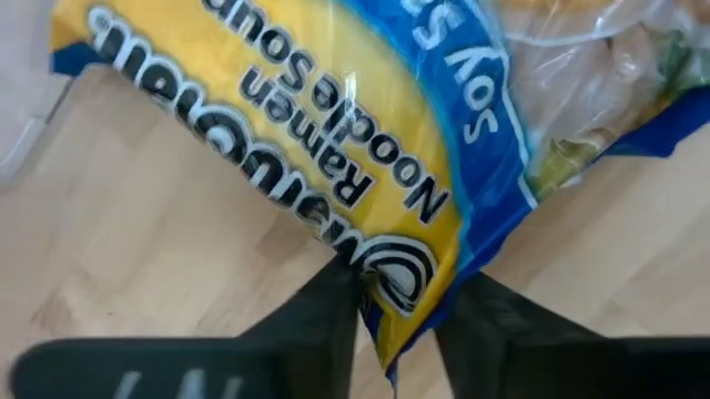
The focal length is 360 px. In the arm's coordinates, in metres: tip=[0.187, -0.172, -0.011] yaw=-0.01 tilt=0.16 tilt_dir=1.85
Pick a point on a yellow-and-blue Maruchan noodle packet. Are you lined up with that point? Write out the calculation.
Yellow-and-blue Maruchan noodle packet: pixel (407, 114)
Going straight down, the gripper lands at: (391, 265)
Gap right in the image ≈ 0.003 m
Gap up in the image ≈ 0.044 m
Image right, in the arm's axes = (cos(yaw), sin(yaw)) = (cos(-0.01), sin(-0.01)) = (1.000, -0.010)
Image up, in the arm's axes = (-sin(yaw), cos(yaw)) = (0.010, 1.000)
Move = gap right × image right + gap up × image up = 0.003 × (1.000, -0.010) + 0.044 × (0.010, 1.000) = (0.003, 0.044) m
Target = tip + move = (0.187, -0.172) + (0.003, 0.044) = (0.190, -0.128) m
Distance to move = √(0.003² + 0.044²) = 0.044 m
Lined up (within 0.02 m)? 0.044 ≥ 0.02, so no
